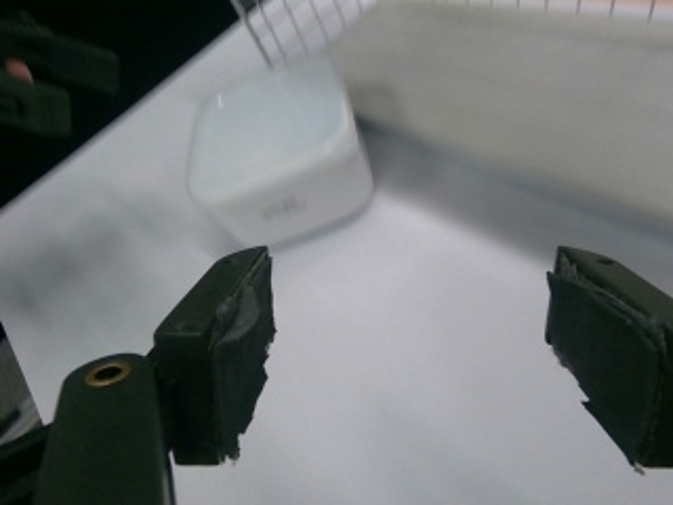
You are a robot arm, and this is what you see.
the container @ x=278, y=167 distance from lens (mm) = 267
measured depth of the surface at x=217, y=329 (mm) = 74
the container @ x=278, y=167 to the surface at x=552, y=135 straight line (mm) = 166
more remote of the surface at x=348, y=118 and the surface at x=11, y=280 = surface at x=11, y=280
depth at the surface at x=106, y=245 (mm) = 402
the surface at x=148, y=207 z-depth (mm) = 412
